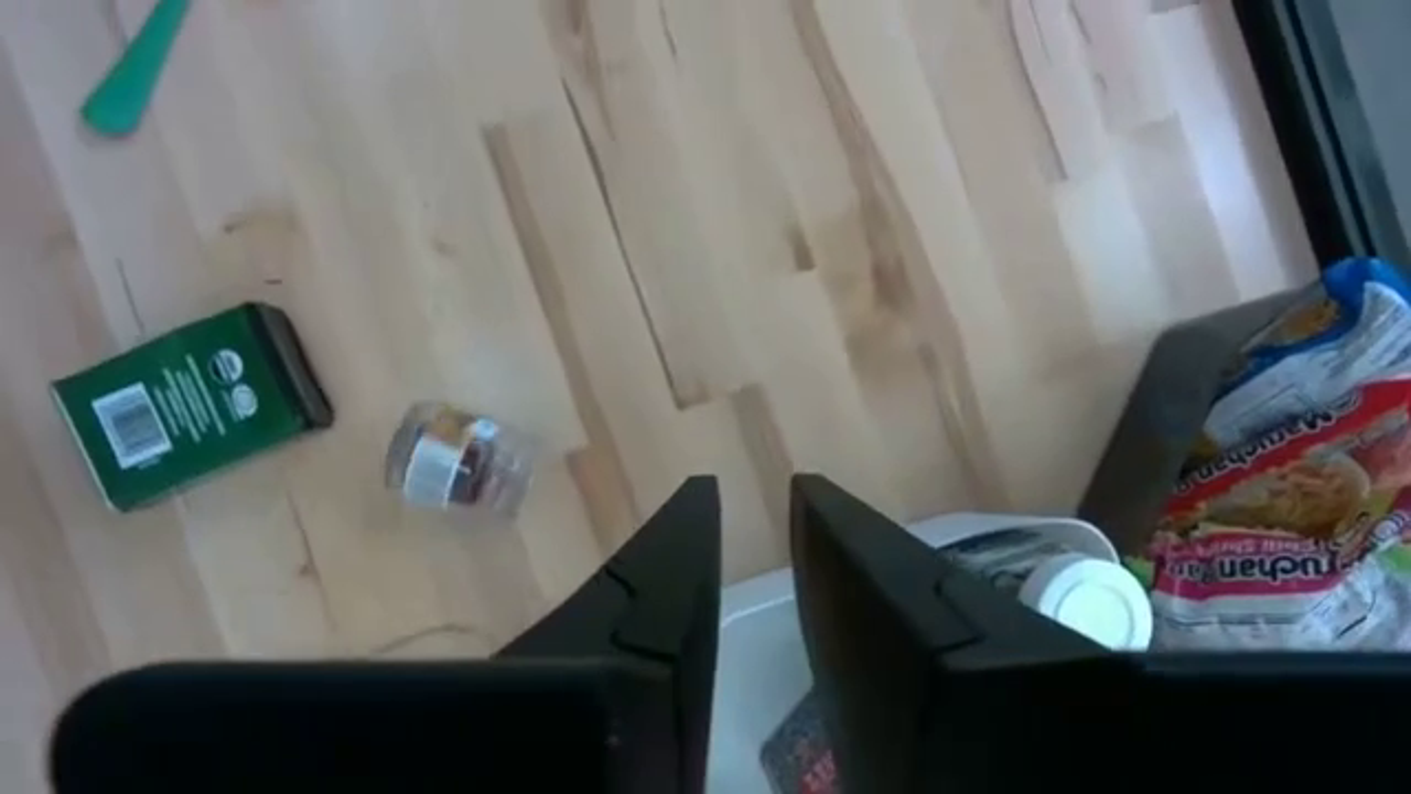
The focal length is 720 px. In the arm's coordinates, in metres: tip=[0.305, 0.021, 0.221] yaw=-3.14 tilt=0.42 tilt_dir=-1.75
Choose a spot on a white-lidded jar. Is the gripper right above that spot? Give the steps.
White-lidded jar: pixel (1046, 559)
Going straight down, the gripper lands at: (685, 460)
Error right in the image ~ 0.125 m
Error up in the image ~ -0.032 m
Image right, in the arm's axes = (cos(yaw), sin(yaw)) = (cos(-3.14), sin(-3.14)) = (-1.000, -0.002)
Image up, in the arm's axes = (-sin(yaw), cos(yaw)) = (0.002, -1.000)
Move = error right * image right + error up * image up = 0.125 * (-1.000, -0.002) + (-0.032) * (0.002, -1.000) = (-0.125, 0.032) m
Target = tip + move = (0.305, 0.021) + (-0.125, 0.032) = (0.180, 0.053) m
Distance to move = sqrt((-0.125)**2 + 0.032**2) = 0.129 m
Lined up (within 0.02 m)? 0.129 >= 0.02, so no
